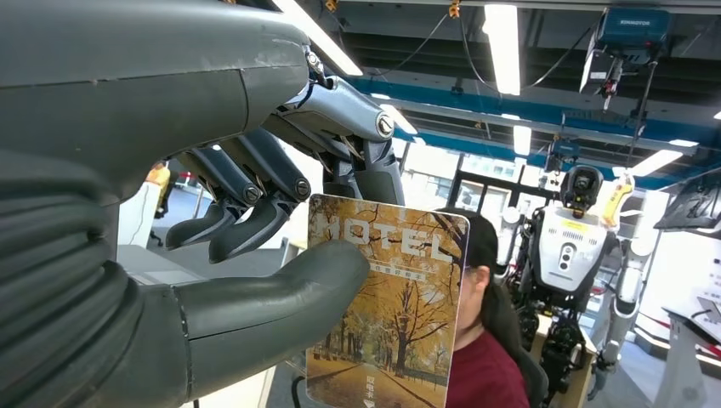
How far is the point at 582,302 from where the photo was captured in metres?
1.811

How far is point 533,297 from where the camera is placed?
1.882 meters
